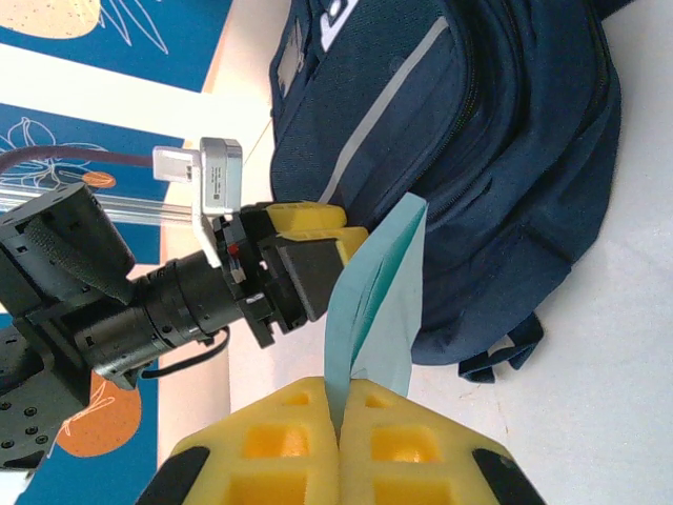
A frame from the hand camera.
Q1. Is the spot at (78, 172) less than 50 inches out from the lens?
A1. Yes.

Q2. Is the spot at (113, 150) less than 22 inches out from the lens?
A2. No.

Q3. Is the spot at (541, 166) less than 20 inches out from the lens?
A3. Yes.

